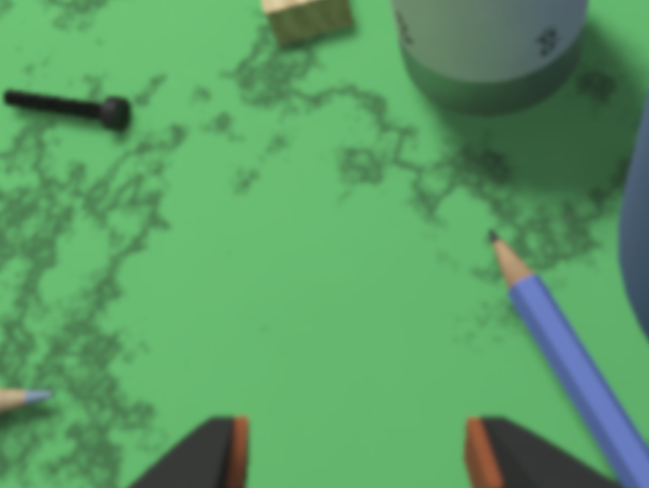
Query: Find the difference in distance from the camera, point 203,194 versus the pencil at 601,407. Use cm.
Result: 4.6 cm
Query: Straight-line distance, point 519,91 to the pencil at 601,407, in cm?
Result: 7.3 cm
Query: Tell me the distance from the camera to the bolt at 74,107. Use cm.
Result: 22.3 cm
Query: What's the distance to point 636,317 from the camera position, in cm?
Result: 17.8 cm
